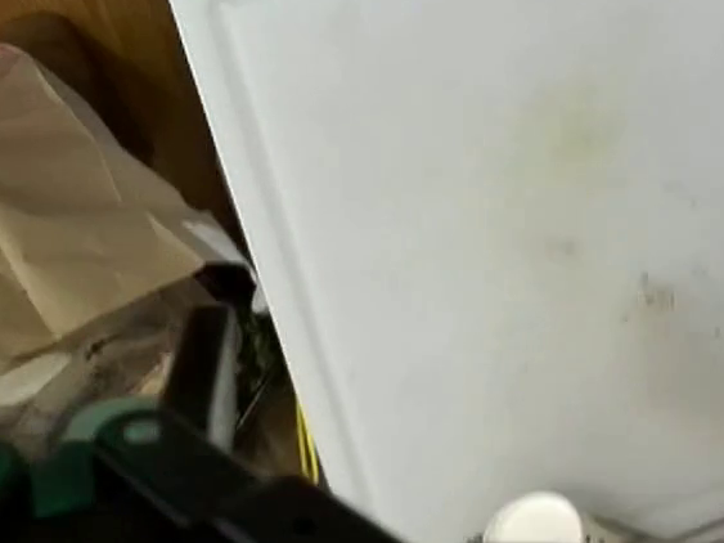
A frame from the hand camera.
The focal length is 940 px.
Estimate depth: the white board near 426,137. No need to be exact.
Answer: The camera is 47 cm from the white board near 426,137.
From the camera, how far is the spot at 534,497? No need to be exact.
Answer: Close to 56 cm.
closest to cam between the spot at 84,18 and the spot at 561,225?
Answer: It looks like the spot at 561,225 is nearer.
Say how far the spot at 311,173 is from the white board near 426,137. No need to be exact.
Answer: Approximately 6 cm.
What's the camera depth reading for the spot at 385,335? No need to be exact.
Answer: Maybe 51 cm.
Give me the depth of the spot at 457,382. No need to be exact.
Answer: 53 cm, roughly.
